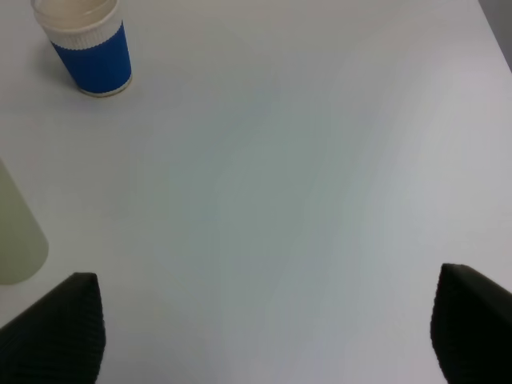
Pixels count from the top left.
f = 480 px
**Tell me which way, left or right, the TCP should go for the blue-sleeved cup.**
left

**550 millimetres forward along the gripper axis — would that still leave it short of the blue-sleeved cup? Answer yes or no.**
no

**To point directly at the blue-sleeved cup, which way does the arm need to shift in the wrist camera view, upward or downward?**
up

